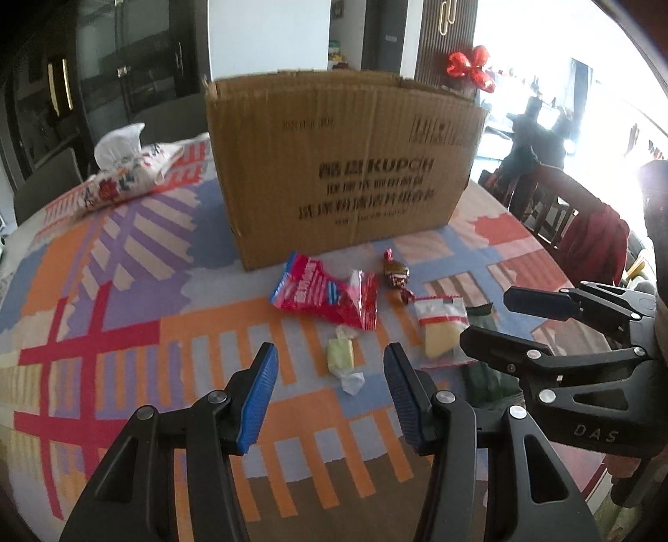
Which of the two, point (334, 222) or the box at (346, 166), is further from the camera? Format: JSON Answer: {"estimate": "point (334, 222)"}
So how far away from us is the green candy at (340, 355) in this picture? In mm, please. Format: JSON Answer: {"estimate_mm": 166}
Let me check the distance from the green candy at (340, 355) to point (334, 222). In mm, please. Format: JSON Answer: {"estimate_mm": 107}
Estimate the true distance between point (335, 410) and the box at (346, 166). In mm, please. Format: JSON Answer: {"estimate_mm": 166}
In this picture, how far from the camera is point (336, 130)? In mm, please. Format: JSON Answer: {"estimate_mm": 143}
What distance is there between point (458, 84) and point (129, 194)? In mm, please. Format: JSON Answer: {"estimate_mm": 2781}
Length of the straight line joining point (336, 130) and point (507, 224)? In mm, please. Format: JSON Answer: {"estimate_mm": 290}
